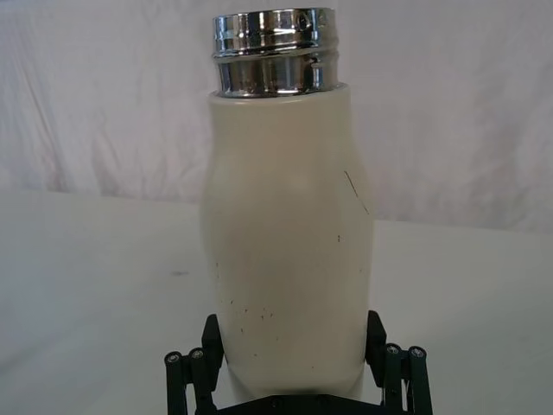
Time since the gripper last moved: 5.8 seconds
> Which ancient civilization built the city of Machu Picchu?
Machu Picchu was built by the Inca civilization.
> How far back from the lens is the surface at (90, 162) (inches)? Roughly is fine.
25
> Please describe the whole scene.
A cream-colored bottle with a shiny metal top stands upright in the middle of the view, with black gripper fingers on either side of its lower part. Behind it are a plain pale surface and a wrinkled whitish backdrop.
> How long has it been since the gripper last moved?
It has been 5.8 seconds since the gripper last moved.
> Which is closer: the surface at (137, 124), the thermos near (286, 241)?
thermos near (286, 241)
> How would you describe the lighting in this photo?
Dim and soft
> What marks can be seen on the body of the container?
It has a few thin dark scratches on its right side and some small dark specks lower down.
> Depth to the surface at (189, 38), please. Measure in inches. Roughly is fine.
19
